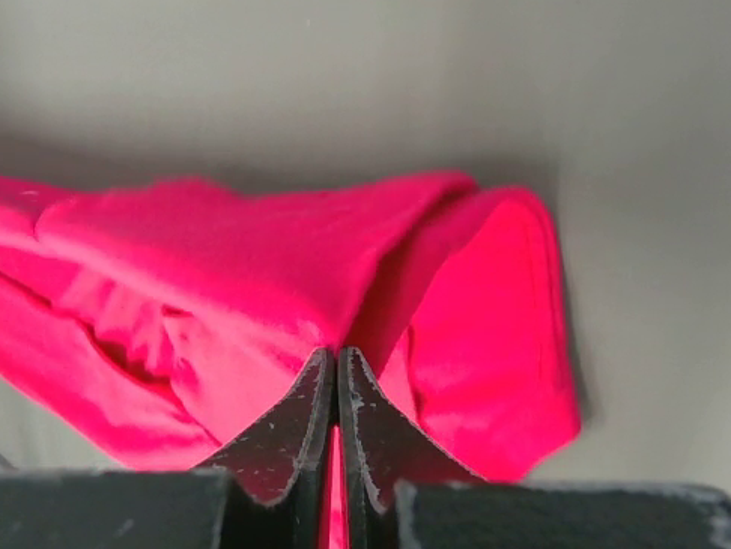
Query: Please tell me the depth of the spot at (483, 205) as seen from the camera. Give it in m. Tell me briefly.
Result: Looks like 0.202m.
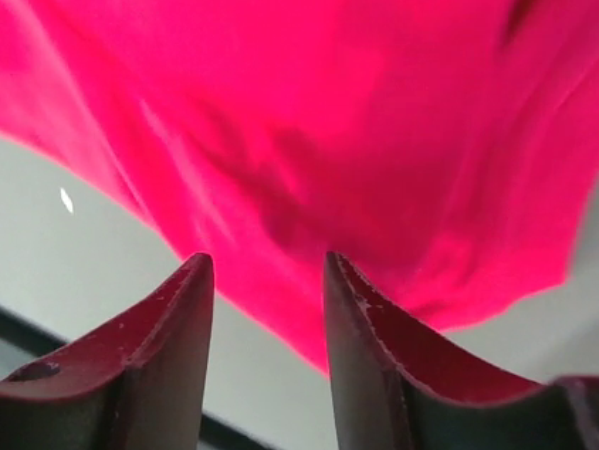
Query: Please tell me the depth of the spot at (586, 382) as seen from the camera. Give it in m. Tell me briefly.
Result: Looks like 0.035m.
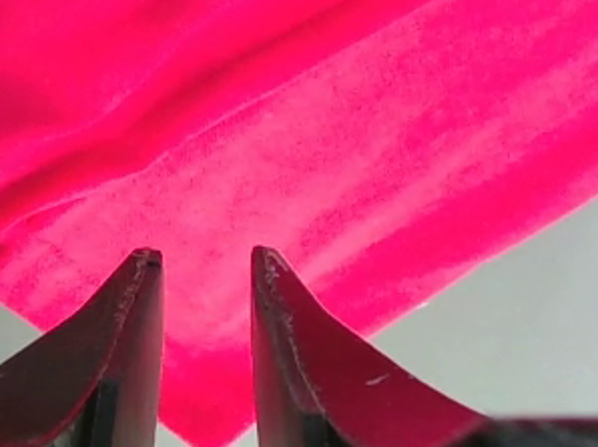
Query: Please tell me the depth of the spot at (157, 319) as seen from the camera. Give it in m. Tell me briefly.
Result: Looks like 0.129m.
